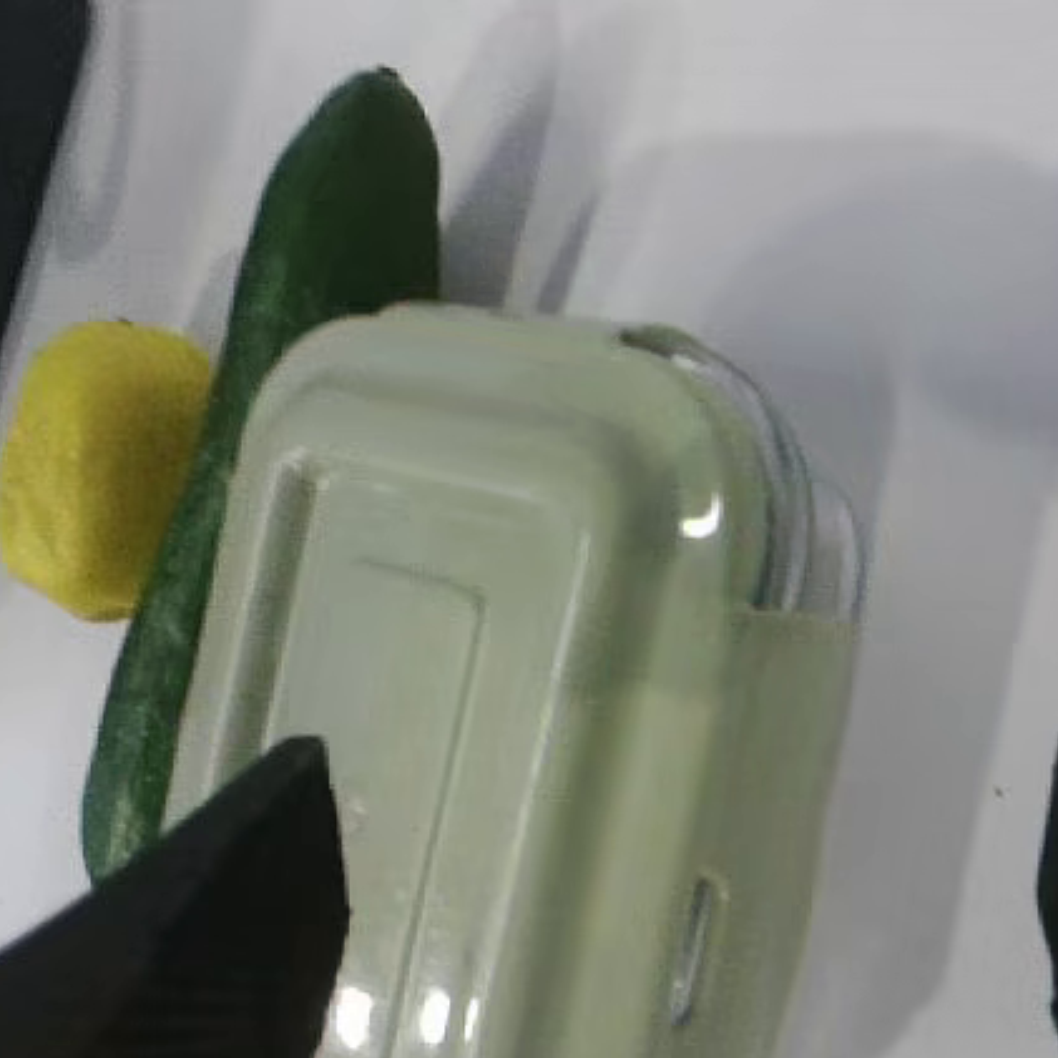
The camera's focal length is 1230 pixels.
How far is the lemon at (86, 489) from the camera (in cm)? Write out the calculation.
True size ≈ 6.4 cm
Endpoints: (55, 599), (134, 326)
Size in pixels = √((134 − 55)² + (599 − 326)²) = 284 px
Depth = focal length × true size ÷ size in pixels = 1230 × 6.4 ÷ 284 = 27.7 cm
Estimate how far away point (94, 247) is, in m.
0.35
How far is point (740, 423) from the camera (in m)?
0.15
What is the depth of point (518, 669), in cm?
15.3
